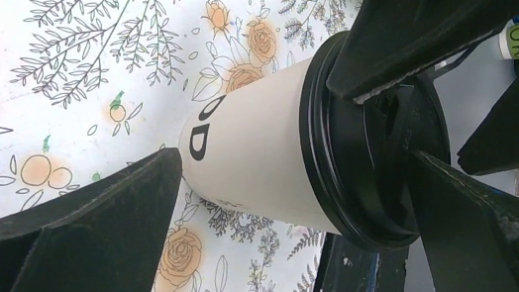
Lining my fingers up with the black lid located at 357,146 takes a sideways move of 2.1 centimetres to the right.
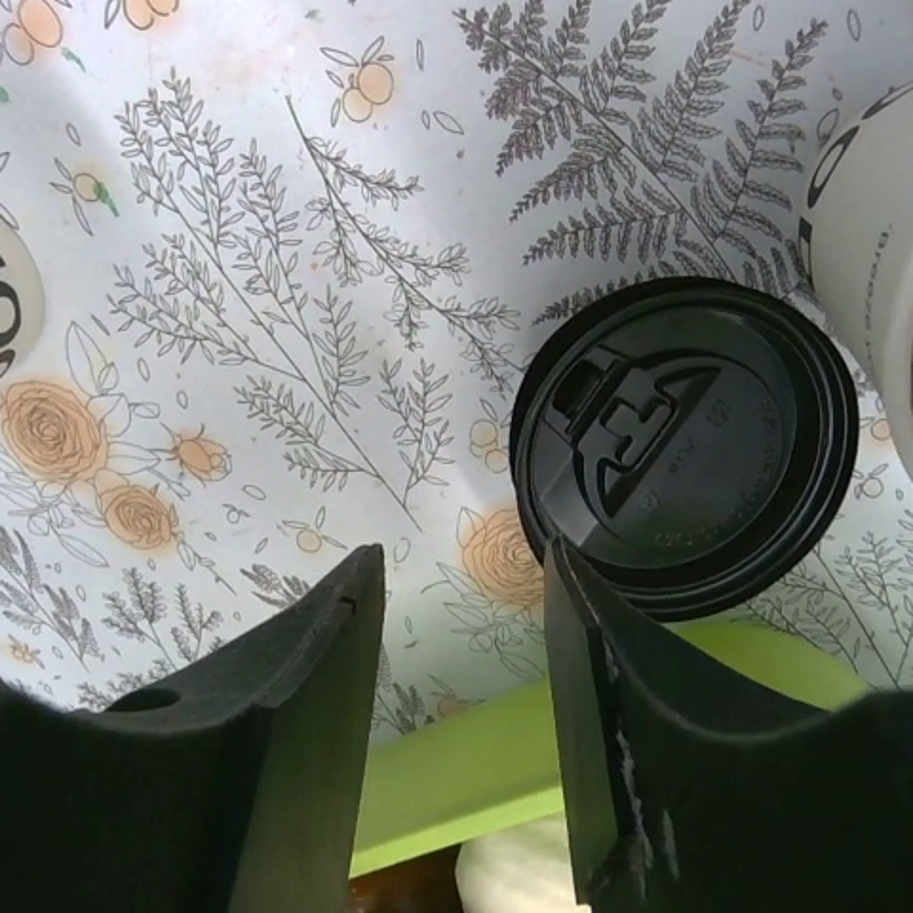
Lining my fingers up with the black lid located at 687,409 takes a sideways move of 6.0 centimetres to the right.
